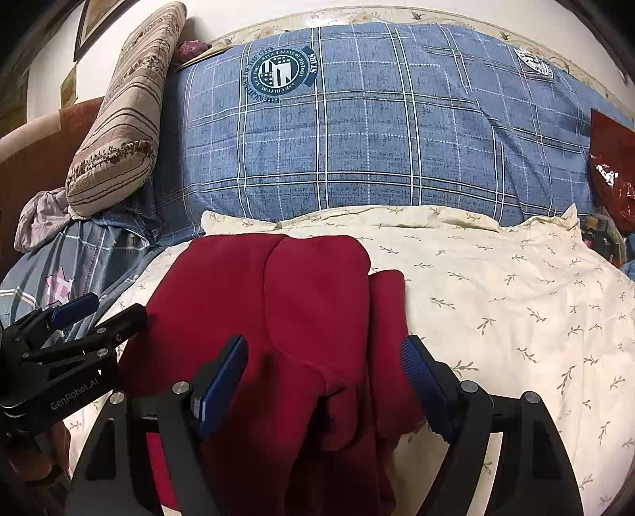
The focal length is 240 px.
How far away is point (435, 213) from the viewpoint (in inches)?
14.35

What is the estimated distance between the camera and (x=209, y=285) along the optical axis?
0.596 ft

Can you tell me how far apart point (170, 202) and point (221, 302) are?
43.3 centimetres

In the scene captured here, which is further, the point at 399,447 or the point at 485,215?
the point at 485,215

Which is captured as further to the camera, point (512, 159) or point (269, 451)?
point (512, 159)

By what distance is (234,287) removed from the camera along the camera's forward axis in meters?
0.180

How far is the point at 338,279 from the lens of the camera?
6.70 inches

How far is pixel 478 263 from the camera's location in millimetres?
250

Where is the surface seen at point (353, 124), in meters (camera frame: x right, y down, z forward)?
(0.055, -0.243, 0.359)

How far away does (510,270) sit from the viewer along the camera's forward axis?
0.752ft

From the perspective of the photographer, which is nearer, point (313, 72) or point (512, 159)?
point (512, 159)

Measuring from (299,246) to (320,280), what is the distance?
0.162ft

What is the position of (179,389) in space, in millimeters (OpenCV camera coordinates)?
(-50, 43, 66)

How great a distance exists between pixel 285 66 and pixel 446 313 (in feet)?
1.611

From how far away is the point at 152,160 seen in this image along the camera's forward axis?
35.7cm

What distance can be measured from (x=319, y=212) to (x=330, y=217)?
0.025m

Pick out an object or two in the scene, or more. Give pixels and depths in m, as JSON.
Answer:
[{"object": "red garment", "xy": [277, 301], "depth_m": 0.166}]

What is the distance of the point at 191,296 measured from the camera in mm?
170
